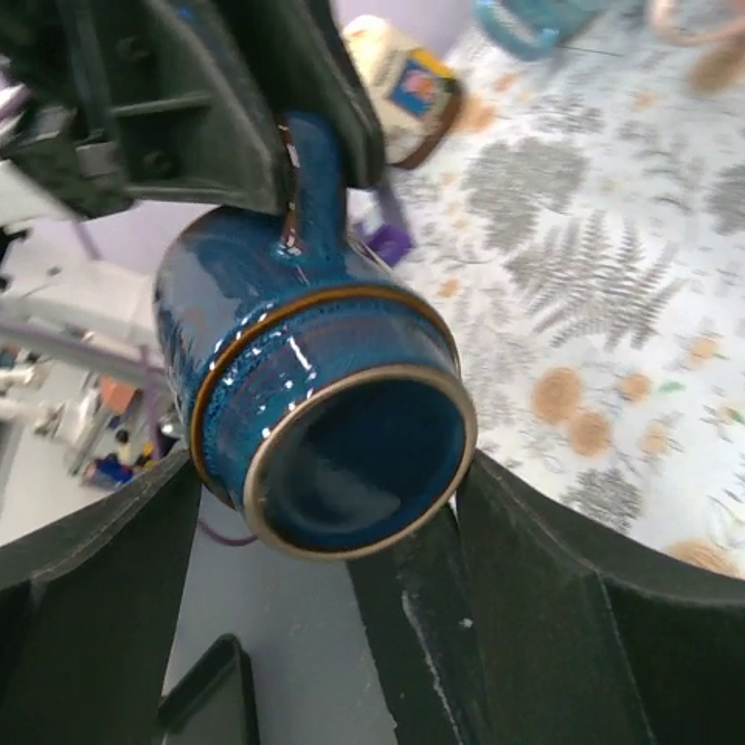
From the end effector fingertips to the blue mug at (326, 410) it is 51 millimeters.
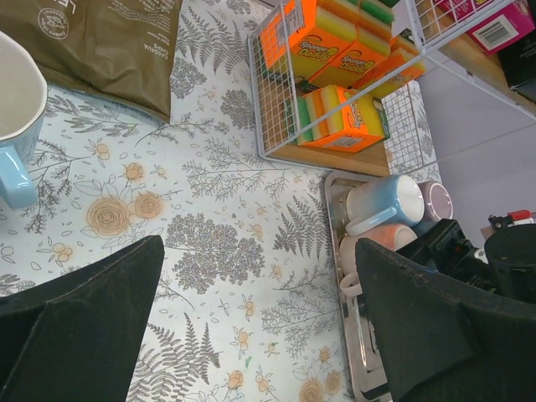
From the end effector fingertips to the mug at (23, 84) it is 202 millimeters.
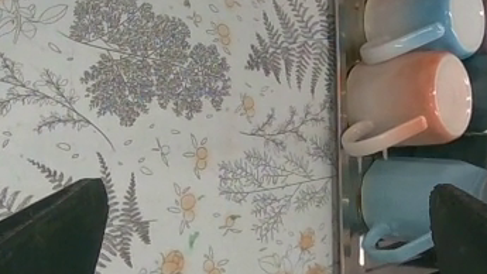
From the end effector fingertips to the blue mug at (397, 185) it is 384 millimeters.
